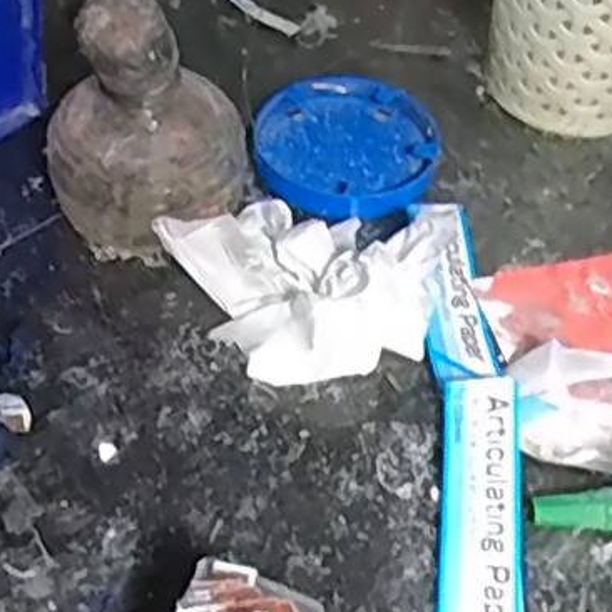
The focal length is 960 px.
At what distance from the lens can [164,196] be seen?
0.358 meters

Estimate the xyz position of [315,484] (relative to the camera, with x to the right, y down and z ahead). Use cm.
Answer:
(0.3, 5.9, 32.0)

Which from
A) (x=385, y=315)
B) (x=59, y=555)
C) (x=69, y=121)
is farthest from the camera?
(x=69, y=121)

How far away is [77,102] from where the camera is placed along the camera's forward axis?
1.212 ft

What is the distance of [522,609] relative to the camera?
0.291 meters

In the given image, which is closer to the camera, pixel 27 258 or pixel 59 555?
pixel 59 555

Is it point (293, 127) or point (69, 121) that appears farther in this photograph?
point (293, 127)

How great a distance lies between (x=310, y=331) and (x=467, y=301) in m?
0.076

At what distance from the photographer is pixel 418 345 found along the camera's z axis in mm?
350

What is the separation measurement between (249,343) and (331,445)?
47 millimetres

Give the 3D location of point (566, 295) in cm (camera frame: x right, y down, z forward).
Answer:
(10.3, -0.4, 37.6)

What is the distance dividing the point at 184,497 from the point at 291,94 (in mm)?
204

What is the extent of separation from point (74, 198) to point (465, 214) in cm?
16.2

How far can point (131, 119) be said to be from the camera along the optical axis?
0.352 m

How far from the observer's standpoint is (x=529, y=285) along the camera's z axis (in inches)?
14.87

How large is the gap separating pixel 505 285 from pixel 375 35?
0.175m

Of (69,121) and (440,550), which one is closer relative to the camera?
(440,550)

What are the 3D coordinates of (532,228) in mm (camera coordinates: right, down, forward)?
(96, -33, 401)

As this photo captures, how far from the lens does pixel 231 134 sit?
1.221 feet

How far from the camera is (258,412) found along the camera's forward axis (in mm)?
335

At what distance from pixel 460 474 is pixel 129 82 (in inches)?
6.87

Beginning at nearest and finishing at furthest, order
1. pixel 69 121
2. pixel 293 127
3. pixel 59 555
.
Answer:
pixel 59 555 < pixel 69 121 < pixel 293 127

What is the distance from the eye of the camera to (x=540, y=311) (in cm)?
36.8
